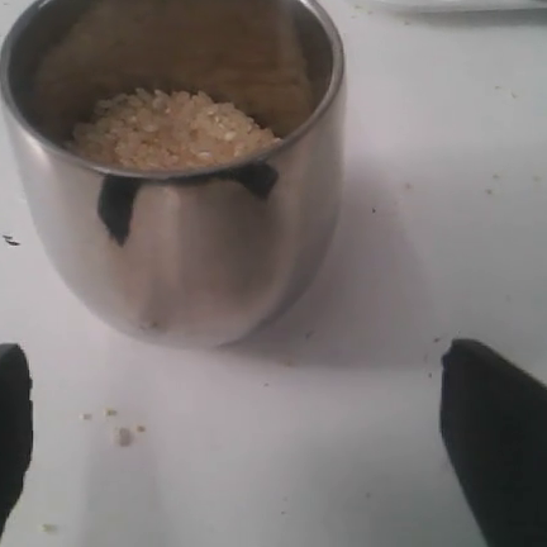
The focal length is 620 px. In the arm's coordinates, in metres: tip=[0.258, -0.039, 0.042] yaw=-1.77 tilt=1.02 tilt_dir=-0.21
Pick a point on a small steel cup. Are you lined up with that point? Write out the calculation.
Small steel cup: at (185, 257)
Going straight down, the gripper lands at: (230, 447)
Error right in the image ≈ -0.010 m
Error up in the image ≈ 0.018 m
Image right, in the arm's axes = (cos(yaw), sin(yaw)) = (cos(-1.77), sin(-1.77)) = (-0.198, -0.980)
Image up, in the arm's axes = (-sin(yaw), cos(yaw)) = (0.980, -0.198)
Move = error right × image right + error up × image up = -0.010 × (-0.198, -0.980) + 0.018 × (0.980, -0.198) = (0.020, 0.006) m
Target = tip + move = (0.258, -0.039) + (0.020, 0.006) = (0.278, -0.033) m
Length of the move = √(0.020² + 0.006²) = 0.021 m
Lined up (within 0.02 m)? 0.021 ≥ 0.02, so no
